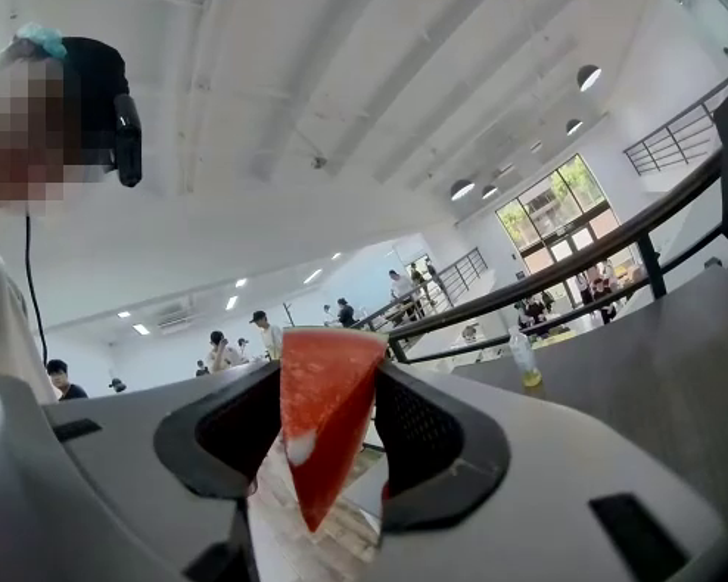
[INFO] the spot at pixel (242,265) camera depth: 2.48 m
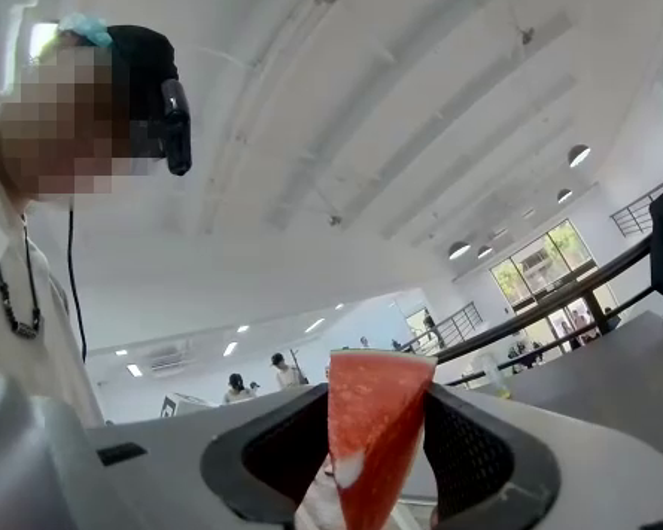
[INFO] the spot at pixel (505,282) camera depth: 5.76 m
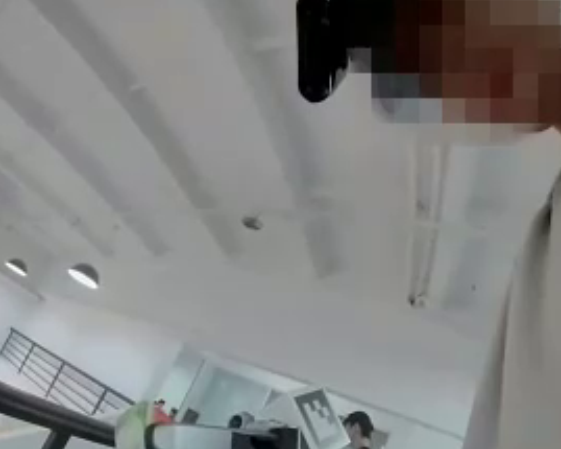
[INFO] the spot at pixel (122,57) camera depth: 2.81 m
